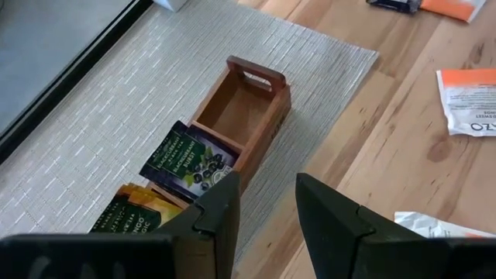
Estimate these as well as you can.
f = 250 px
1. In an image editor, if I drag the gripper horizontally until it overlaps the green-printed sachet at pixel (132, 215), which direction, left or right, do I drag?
left
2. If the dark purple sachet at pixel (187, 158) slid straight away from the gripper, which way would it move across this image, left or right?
left
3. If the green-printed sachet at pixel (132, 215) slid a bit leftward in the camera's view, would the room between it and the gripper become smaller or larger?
larger
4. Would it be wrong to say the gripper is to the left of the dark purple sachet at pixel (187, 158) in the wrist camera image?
yes
